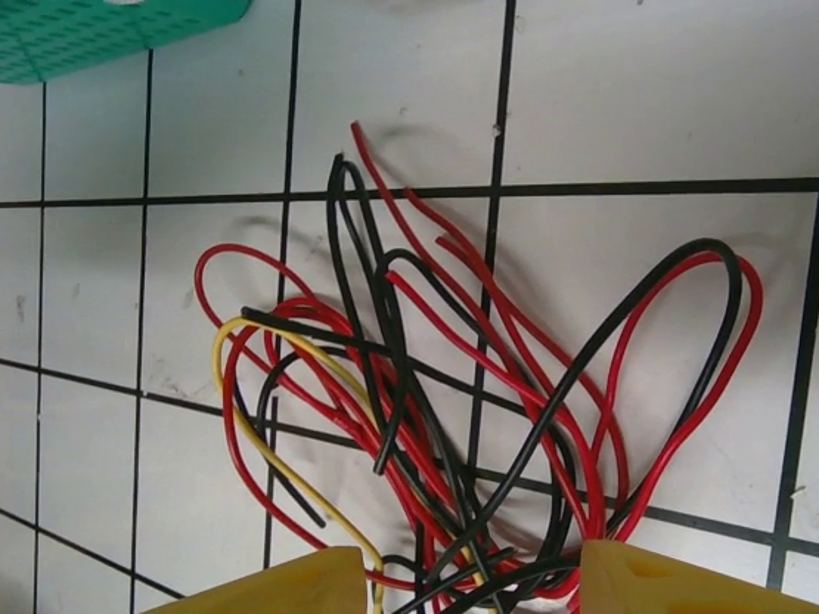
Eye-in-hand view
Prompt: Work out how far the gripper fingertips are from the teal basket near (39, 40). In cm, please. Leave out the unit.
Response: 31.6

